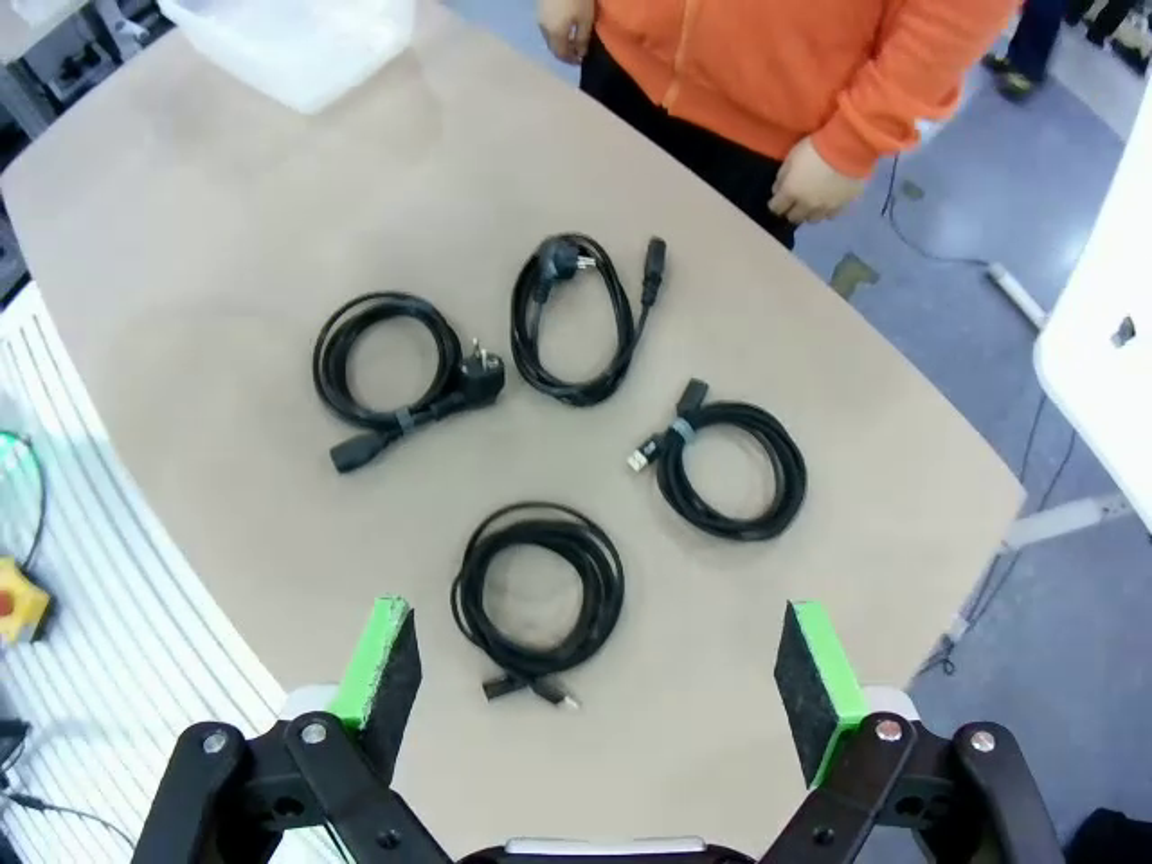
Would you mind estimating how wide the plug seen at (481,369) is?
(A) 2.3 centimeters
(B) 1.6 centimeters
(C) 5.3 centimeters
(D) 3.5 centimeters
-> D
